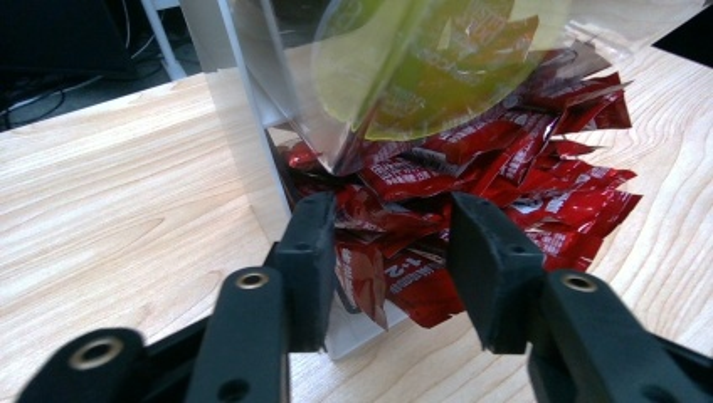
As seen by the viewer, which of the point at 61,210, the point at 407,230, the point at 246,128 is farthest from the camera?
the point at 61,210

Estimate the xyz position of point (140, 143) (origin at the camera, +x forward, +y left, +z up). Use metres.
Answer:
(0.300, 0.178, 0.048)

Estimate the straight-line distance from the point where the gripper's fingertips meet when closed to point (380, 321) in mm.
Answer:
31

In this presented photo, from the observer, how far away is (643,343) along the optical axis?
52mm

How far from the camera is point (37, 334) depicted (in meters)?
0.195

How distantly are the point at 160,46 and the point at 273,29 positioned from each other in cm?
164.8

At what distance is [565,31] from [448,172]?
0.045 metres

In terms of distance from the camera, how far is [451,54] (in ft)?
0.243

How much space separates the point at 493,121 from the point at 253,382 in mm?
92

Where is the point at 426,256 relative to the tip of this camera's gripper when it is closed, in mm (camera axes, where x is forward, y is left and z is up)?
(6, -12, -11)

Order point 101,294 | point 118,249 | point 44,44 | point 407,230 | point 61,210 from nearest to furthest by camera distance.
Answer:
point 407,230 → point 101,294 → point 118,249 → point 61,210 → point 44,44

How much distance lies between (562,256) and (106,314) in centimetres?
22.8

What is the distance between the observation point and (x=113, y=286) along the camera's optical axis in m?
0.214

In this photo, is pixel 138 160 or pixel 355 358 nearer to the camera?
pixel 355 358

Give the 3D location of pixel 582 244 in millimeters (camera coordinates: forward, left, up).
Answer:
(114, -72, -14)

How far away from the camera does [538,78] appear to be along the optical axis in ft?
0.352

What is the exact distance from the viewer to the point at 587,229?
125 millimetres

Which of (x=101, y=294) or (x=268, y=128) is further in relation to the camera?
(x=101, y=294)

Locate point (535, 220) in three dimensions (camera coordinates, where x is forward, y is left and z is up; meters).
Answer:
(0.128, -0.064, -0.007)

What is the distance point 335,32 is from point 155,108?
32.8 centimetres

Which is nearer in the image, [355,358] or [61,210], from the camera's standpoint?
[355,358]

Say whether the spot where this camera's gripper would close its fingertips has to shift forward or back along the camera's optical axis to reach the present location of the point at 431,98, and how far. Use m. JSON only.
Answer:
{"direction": "back", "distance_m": 0.028}

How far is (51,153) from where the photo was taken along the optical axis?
0.291 metres

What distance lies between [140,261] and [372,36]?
224 mm

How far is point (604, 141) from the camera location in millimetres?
302

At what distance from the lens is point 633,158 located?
11.36 inches

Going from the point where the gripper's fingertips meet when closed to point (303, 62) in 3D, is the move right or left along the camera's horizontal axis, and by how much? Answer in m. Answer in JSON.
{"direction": "left", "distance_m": 0.022}
